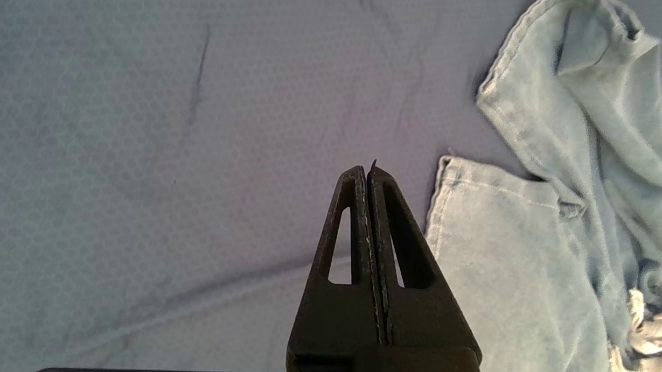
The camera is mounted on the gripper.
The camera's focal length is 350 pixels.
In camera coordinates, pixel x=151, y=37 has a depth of 25.4 centimetres.
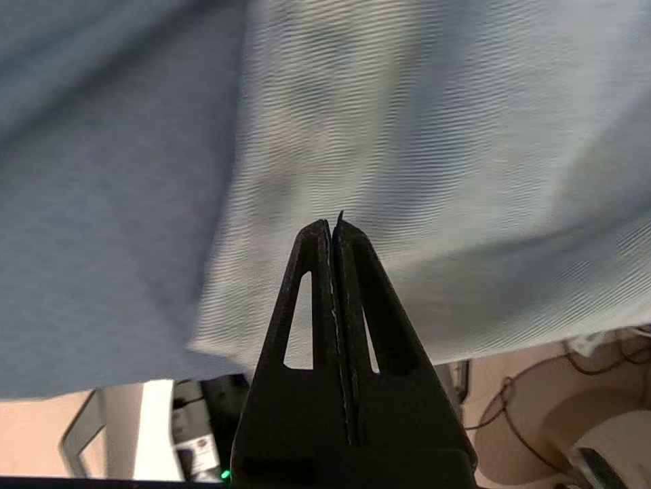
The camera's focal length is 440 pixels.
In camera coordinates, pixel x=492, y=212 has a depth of 15.7 centimetres.
